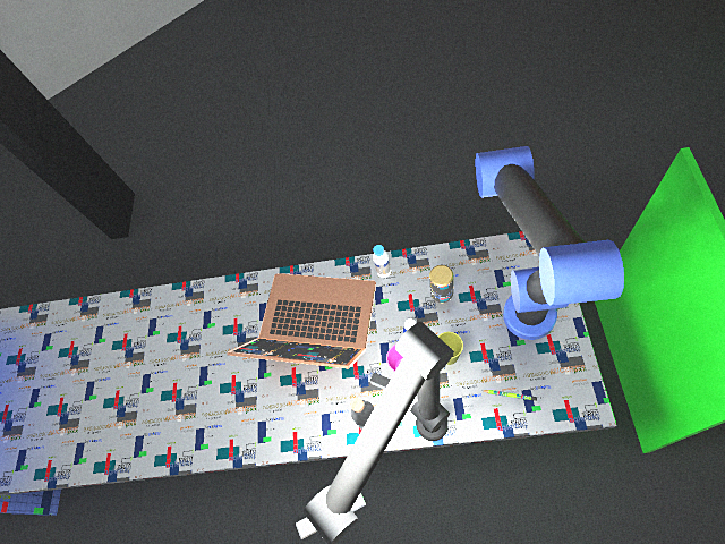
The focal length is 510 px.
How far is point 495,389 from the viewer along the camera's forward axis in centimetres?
136.3

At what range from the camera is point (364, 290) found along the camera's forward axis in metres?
1.54

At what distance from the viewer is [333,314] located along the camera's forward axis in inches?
59.83

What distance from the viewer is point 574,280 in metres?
0.89

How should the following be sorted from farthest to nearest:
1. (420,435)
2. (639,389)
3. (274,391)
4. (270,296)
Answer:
(639,389) → (270,296) → (274,391) → (420,435)

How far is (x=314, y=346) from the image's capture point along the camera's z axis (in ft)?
4.76

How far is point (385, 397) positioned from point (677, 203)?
1.02 metres

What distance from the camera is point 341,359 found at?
131.5 cm

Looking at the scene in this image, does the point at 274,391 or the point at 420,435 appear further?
the point at 274,391

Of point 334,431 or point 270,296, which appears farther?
point 270,296

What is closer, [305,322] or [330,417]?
[330,417]

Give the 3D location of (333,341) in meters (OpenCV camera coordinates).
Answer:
(-0.084, 0.202, 1.482)

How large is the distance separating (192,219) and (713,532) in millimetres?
2472

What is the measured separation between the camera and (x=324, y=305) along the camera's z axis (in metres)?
1.54

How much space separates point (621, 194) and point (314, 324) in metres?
1.58

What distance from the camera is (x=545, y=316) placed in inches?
54.03

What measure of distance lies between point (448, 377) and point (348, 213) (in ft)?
4.07

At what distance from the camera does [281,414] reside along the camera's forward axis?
1422mm

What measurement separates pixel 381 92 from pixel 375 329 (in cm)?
172.4

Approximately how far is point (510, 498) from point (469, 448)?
0.695 feet

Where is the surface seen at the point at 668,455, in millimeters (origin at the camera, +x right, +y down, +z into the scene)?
(1072, 640, 1790)

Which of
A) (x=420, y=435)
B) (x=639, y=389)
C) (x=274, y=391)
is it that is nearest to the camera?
(x=420, y=435)

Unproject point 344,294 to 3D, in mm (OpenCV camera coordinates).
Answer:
(-53, 67, 1545)
